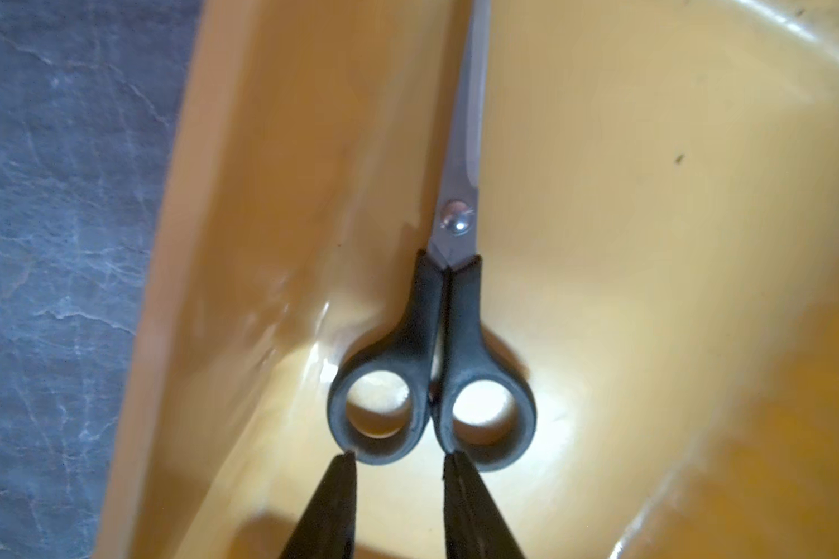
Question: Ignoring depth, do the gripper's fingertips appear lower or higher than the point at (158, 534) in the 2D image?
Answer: Higher.

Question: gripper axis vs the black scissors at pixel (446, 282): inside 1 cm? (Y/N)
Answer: N.

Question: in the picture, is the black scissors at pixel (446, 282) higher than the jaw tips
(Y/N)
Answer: Y.

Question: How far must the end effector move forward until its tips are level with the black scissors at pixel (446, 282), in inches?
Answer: 1.3

